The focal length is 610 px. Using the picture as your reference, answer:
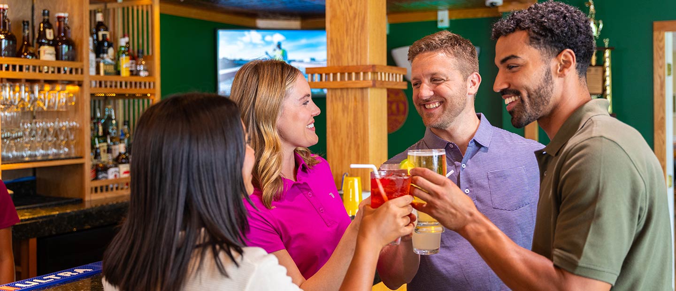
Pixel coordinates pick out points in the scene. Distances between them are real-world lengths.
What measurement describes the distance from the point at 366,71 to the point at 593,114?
7.10ft

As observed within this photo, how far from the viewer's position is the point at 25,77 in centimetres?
364

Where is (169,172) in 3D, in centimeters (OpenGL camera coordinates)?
(-32, -5, -115)

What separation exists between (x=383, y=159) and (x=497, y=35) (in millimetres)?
2173

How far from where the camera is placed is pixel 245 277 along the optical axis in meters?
1.12

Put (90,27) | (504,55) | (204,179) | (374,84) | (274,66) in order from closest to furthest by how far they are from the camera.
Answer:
(204,179), (504,55), (274,66), (374,84), (90,27)

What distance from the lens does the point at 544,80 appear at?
4.68 feet

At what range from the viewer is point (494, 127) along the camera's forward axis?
206 centimetres

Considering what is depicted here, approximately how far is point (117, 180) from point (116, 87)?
2.16ft

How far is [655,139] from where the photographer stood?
5.28 m

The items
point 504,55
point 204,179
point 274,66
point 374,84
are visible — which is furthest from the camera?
point 374,84

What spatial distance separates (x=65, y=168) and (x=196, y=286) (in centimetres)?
343

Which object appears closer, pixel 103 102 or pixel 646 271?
pixel 646 271

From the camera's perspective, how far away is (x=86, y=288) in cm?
178

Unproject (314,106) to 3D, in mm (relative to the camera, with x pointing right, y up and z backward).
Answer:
(-72, 119, -1880)

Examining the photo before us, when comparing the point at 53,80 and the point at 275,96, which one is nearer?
the point at 275,96

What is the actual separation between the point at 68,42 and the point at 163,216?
10.7ft

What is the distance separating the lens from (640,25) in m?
5.36

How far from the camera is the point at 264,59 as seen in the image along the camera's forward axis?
6.15 feet

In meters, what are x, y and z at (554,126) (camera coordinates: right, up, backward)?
(0.52, 0.05, -1.45)

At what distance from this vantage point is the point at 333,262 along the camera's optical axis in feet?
5.01

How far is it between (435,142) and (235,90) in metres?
0.70

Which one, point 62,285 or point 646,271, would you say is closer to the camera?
point 646,271
